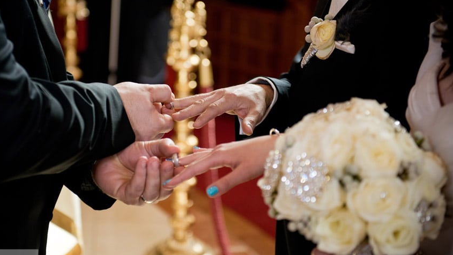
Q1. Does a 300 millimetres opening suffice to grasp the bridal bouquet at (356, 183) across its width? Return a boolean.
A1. True

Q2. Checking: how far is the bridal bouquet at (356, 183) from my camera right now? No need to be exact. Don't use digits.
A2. One thousand one hundred sixty-one millimetres

